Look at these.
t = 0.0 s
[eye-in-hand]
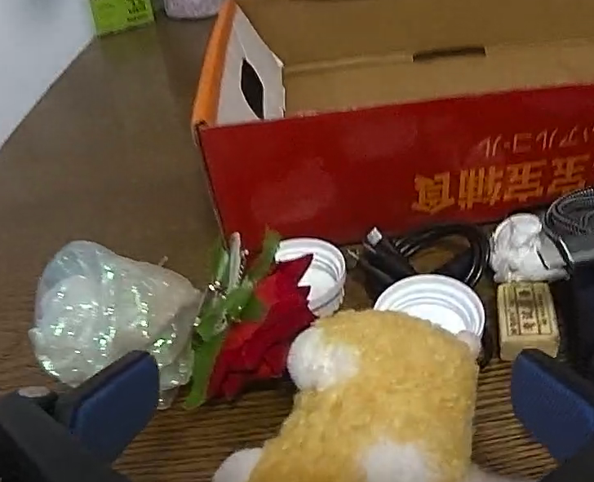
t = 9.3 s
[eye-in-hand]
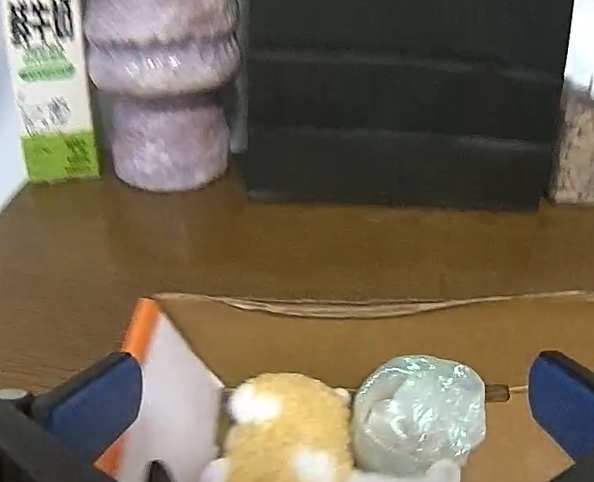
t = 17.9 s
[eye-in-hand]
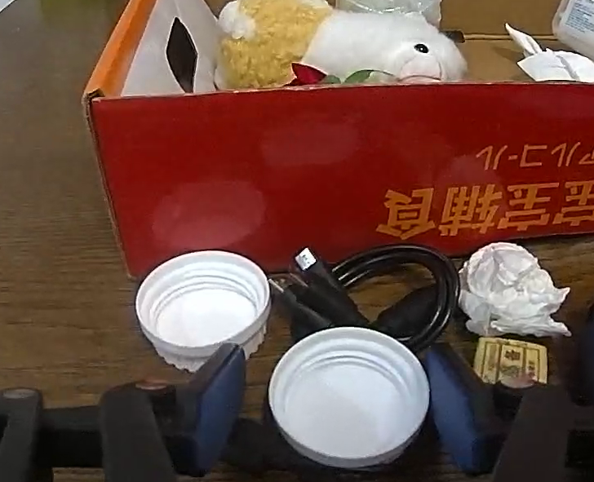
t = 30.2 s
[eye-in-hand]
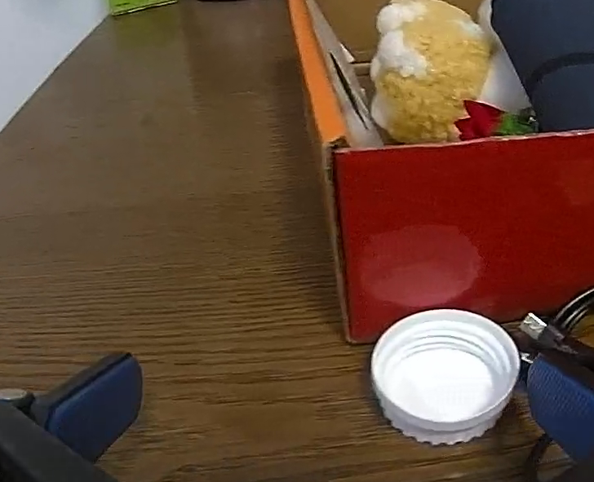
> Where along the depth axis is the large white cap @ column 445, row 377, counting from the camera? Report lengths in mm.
About 163 millimeters.
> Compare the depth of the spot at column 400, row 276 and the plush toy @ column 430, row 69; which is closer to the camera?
The spot at column 400, row 276 is in front.
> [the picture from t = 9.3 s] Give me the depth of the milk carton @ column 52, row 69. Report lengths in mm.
I'd say 493 millimeters.
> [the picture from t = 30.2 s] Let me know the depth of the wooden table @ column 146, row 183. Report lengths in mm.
About 294 millimeters.
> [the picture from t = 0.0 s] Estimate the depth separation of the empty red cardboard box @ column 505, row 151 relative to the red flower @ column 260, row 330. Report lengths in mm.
Around 48 millimeters deeper.
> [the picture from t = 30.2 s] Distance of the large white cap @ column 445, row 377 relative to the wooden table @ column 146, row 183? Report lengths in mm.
Close to 187 millimeters.
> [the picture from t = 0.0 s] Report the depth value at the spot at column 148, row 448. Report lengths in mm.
211 millimeters.
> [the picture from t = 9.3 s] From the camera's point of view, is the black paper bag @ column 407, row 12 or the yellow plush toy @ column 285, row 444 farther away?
The black paper bag is further away.
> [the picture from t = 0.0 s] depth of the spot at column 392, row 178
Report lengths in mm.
253 millimeters.
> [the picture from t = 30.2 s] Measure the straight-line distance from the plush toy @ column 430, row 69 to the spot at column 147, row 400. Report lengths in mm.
I'd say 174 millimeters.
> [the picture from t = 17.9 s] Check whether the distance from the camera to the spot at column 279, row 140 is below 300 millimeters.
yes
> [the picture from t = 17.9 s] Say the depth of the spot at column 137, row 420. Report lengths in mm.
Roughly 90 millimeters from the viewpoint.
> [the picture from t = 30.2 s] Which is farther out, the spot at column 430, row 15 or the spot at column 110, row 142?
It would be the spot at column 110, row 142.
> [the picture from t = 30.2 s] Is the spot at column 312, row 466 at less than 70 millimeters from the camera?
no
